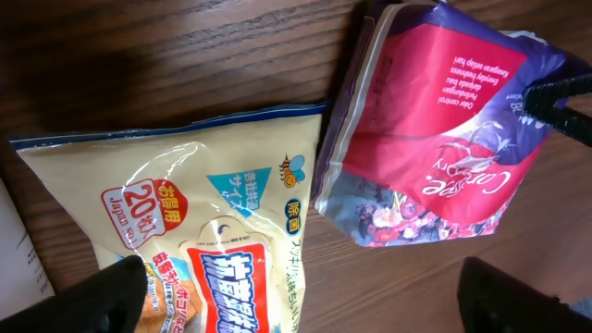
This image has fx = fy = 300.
camera range to the yellow bag at [214, 241] (centimetres) = 15.4
camera range to point [502, 257] (centimetres) = 35.8
camera range to point [112, 310] (centimetres) = 7.7
camera range to point [434, 70] (centimetres) = 12.8
camera range to point [297, 144] (centimetres) = 16.4
